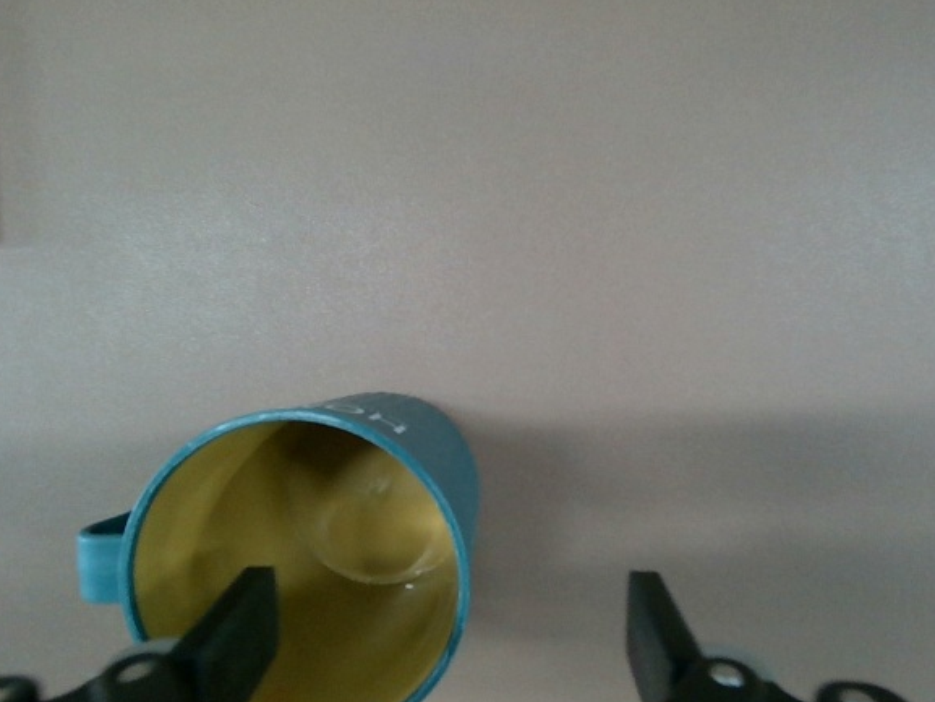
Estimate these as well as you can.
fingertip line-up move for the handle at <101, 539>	3.7 in to the left / 0.5 in up.
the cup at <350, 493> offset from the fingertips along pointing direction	3.1 in.
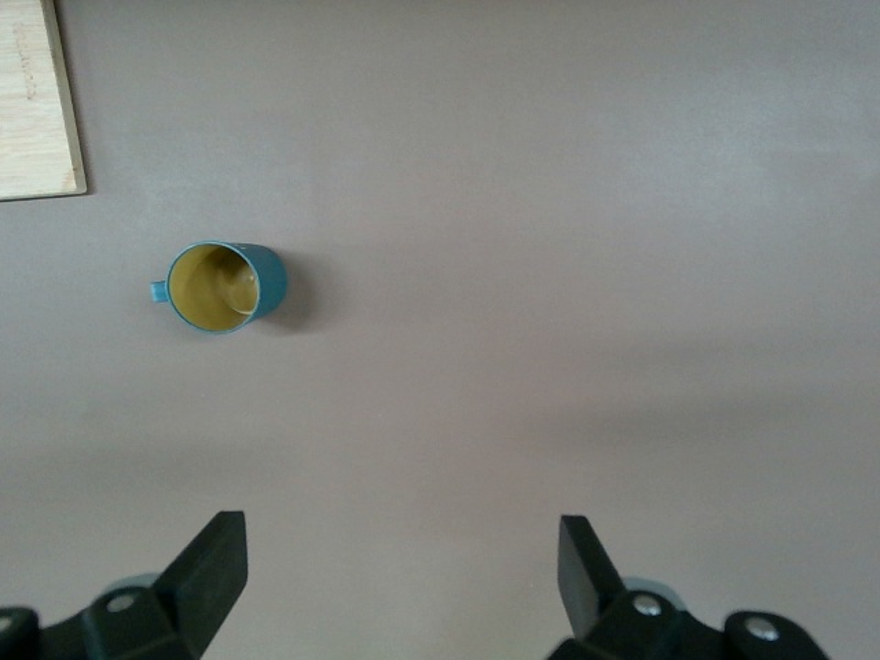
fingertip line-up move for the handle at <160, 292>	9.5 in to the left / 2.3 in up.
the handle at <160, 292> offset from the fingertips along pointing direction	12.7 in.
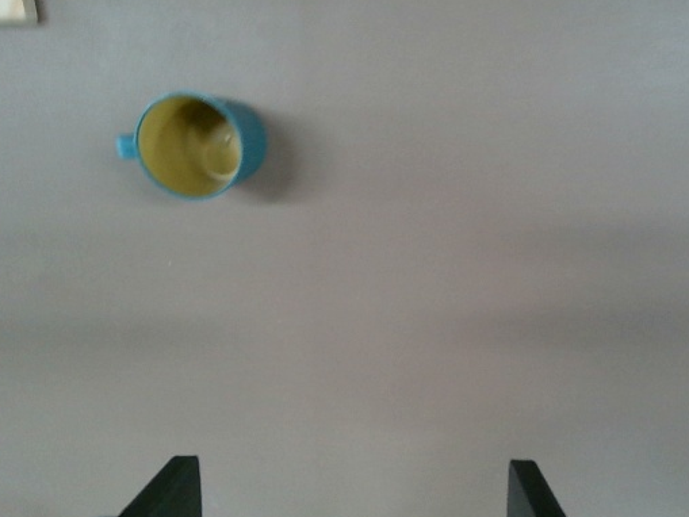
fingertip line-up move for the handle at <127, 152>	7.9 in to the left / 5.2 in up.
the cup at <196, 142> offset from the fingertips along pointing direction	13.6 in.
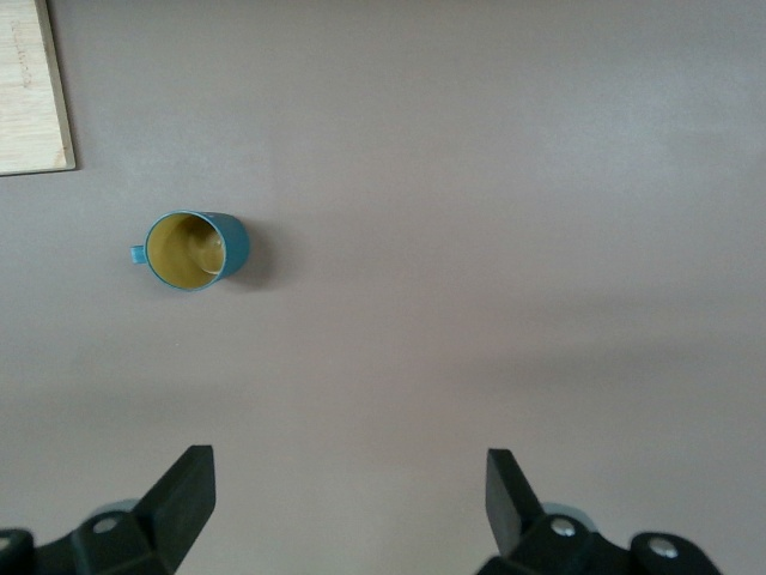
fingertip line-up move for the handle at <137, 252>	9.6 in to the left / 2.4 in up.
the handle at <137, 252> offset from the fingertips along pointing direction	12.8 in.
